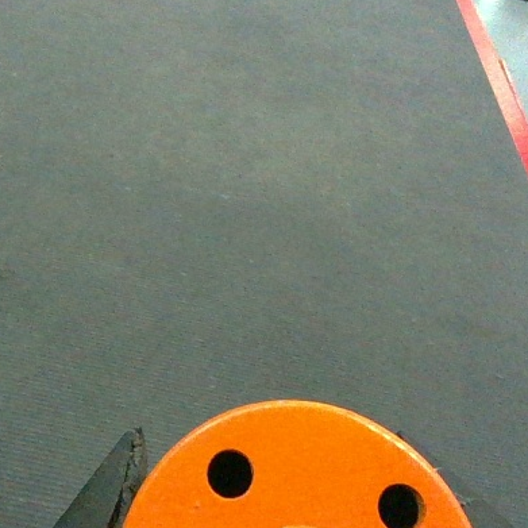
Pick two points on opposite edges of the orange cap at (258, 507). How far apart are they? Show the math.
True span ≈ 4.1 cm
Edges: (130, 507), (461, 507)
Span in the image = 461 − 130 = 331 px
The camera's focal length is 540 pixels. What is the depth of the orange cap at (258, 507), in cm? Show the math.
Depth = focal length × true span / span in the image = 540 × 4.1 / 331 = 6.7 cm
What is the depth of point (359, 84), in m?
0.548
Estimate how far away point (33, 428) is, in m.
0.258
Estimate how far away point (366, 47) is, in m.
0.612
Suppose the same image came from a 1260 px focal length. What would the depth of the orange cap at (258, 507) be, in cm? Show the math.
Depth = focal length × true span / span in the image = 1260 × 4.1 / 331 = 15.6 cm
